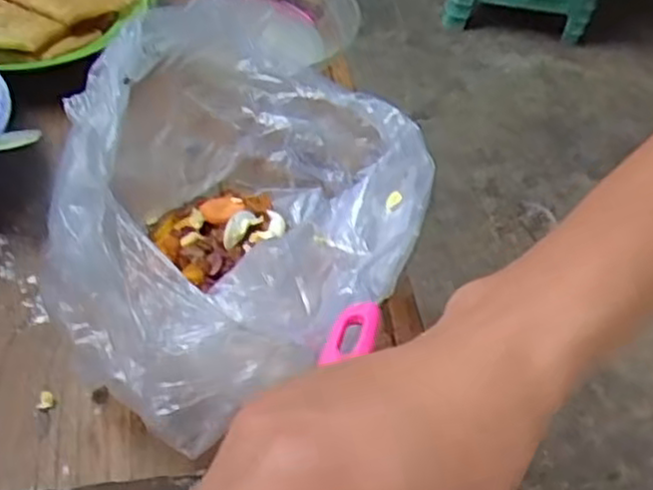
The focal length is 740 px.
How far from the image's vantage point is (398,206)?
0.403 m

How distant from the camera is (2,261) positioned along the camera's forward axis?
17.90 inches

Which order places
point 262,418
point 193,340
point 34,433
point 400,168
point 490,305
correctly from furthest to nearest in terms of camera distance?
point 400,168, point 34,433, point 193,340, point 490,305, point 262,418

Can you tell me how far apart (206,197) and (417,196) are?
15.9 centimetres

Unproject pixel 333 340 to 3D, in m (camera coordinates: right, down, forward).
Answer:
(0.003, 0.038, 0.298)

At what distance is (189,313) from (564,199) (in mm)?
1816

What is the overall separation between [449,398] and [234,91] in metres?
0.344

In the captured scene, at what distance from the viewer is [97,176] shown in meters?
0.329

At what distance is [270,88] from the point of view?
0.495m

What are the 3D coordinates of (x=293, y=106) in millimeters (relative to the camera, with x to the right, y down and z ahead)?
(-22, -92, 488)

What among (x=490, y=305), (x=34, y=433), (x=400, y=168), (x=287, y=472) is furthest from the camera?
(x=400, y=168)

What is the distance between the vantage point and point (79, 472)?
1.206 feet

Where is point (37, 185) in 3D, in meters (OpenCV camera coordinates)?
(-0.199, -0.041, 0.502)

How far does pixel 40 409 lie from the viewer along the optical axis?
0.388 metres

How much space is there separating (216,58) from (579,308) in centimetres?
33.7

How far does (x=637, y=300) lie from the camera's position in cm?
23.7

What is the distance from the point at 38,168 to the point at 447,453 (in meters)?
0.399

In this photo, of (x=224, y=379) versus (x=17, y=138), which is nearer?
(x=224, y=379)

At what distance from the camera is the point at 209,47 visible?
0.489 metres

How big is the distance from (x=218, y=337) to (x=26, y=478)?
0.497 ft

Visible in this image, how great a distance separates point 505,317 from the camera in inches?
9.24

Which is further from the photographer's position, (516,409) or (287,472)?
(516,409)

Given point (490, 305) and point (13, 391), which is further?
point (13, 391)
